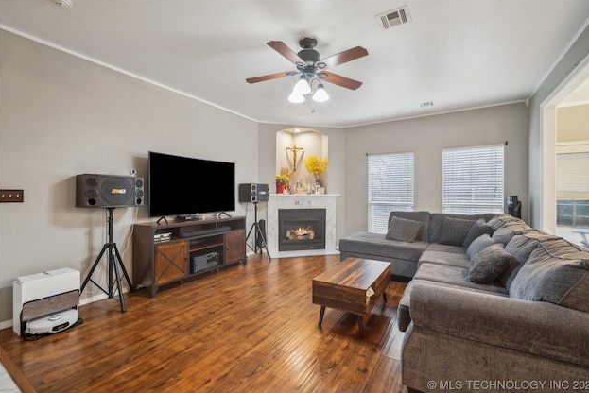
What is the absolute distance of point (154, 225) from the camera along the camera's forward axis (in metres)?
3.30

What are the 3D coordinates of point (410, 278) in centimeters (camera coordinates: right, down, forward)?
(165, 116, 374)

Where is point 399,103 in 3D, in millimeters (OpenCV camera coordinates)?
(1718, -1521, 4305)

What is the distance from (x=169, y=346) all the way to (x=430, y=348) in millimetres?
1935

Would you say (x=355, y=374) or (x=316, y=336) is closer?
(x=355, y=374)

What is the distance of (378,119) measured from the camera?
5247mm

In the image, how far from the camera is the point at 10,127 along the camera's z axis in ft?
8.01

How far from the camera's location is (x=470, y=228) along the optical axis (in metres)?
3.73

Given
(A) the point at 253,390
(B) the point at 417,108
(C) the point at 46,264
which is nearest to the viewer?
(A) the point at 253,390

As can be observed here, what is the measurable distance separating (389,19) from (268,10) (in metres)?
1.01

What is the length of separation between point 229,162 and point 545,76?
15.2 feet

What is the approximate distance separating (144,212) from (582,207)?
647 cm

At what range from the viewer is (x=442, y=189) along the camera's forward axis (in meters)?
4.80

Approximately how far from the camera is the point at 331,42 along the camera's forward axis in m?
2.54

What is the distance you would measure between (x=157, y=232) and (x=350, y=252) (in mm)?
2796

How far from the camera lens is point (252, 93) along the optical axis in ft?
12.7

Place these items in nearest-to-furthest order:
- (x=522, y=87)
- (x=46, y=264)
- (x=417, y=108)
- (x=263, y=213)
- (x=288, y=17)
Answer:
(x=288, y=17) < (x=46, y=264) < (x=522, y=87) < (x=417, y=108) < (x=263, y=213)

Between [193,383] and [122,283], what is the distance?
215cm

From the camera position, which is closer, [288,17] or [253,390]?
[253,390]

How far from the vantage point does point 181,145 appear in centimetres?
397

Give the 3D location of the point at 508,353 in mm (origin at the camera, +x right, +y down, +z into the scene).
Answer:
(1066, 785, 1313)

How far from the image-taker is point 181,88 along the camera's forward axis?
3765 millimetres
